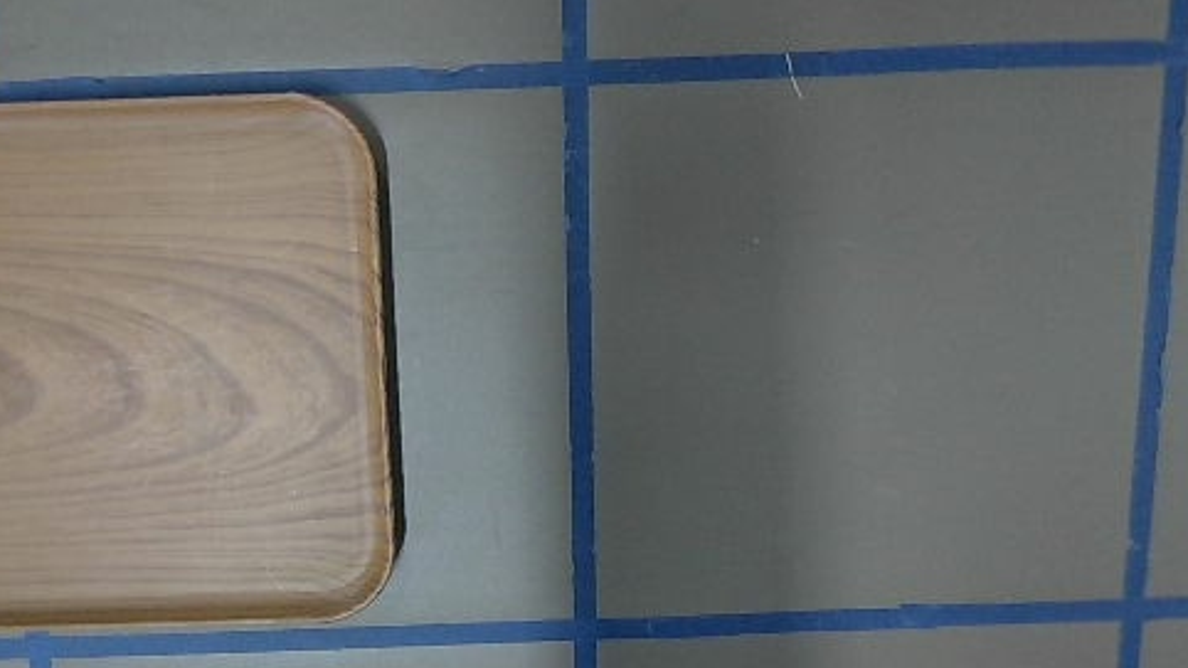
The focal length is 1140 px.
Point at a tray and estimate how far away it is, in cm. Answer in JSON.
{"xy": [43, 358], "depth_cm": 47.7}
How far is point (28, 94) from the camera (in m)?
0.46
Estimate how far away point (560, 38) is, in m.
0.45
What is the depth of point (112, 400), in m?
0.48
